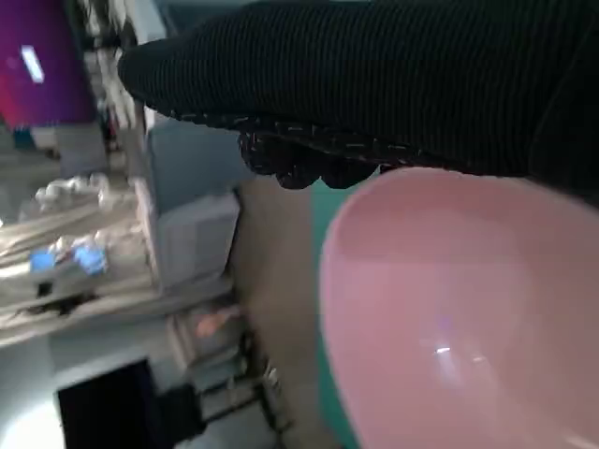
How far back from the lens is the point at x=355, y=308?
A) 42.0 cm B) 25.4 cm C) 69.6 cm D) 15.3 cm
Answer: B) 25.4 cm
Is the point at x=375, y=326 nearer to the camera than the point at x=557, y=386, or the other way round?
A) the point at x=557, y=386 B) the point at x=375, y=326
Answer: A) the point at x=557, y=386
Distance from camera to the point at x=397, y=372: does it exceed 30 cm?
A) Yes B) No
Answer: B) No
